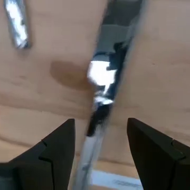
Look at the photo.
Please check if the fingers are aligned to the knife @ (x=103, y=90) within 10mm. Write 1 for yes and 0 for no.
0

